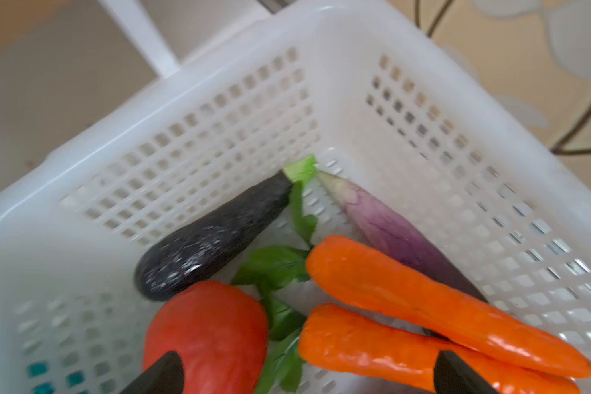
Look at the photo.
> How far is the red tomato near (208,345) from my fingertips?
Roughly 7.4 cm.
> how much do we translate the arm in the plane normal to the approach direction to target the white basket near (208,117)
Left: 6.0 cm and up: 6.3 cm.
> How far forward, along the gripper's axis, is the white basket near (208,117) from the tips of the jaws?
Roughly 11.2 cm.
